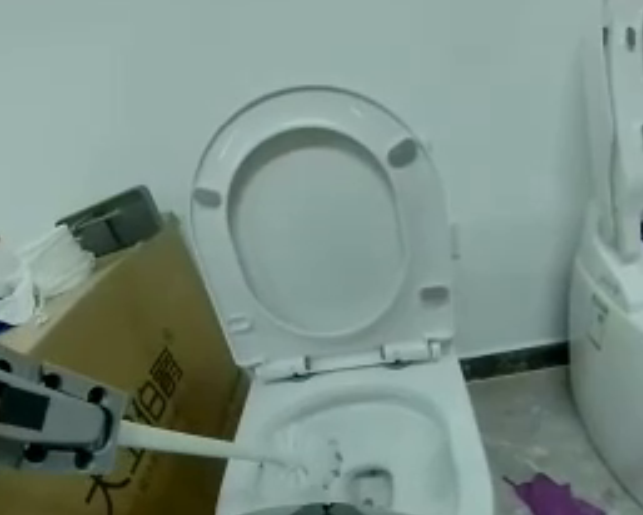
the bowl at column 461, row 433 depth (from camera) - 17.2 inches
point column 429, row 171 depth (from camera) - 18.9 inches
point column 256, row 211 depth (from camera) - 21.1 inches
point column 501, row 403 depth (from camera) - 35.3 inches
point column 636, row 148 depth (from camera) - 20.1 inches
point column 291, row 316 depth (from camera) - 22.5 inches
